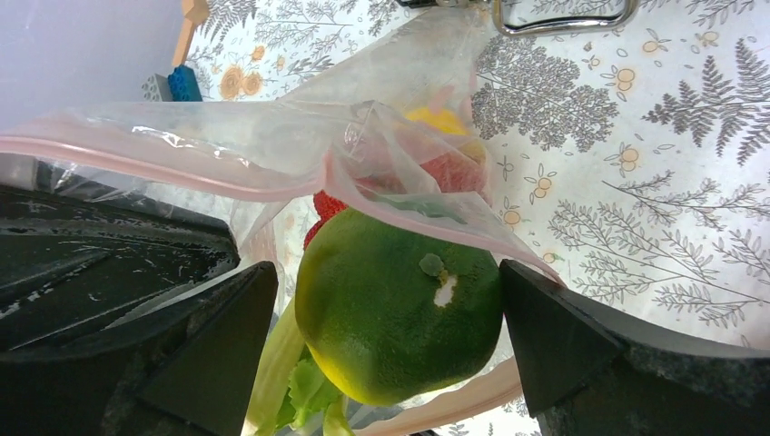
Robot, is the round green fruit at <380, 346> under 0.9 in from your finger tips? (yes/no) Answer: No
